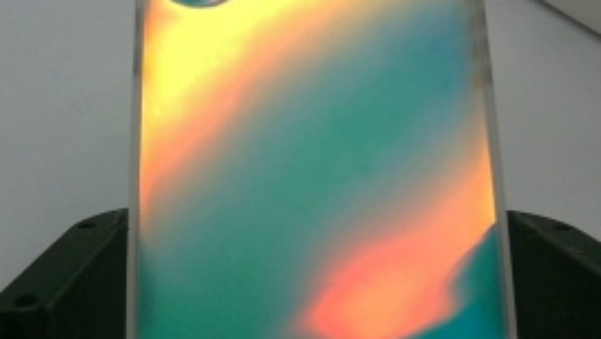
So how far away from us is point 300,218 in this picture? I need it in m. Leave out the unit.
0.077
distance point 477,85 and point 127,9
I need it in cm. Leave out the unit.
25.1
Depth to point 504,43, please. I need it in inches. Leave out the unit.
12.0
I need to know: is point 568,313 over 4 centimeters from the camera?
Yes
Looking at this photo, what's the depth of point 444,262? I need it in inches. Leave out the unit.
3.1
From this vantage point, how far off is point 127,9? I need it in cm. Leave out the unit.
28.4
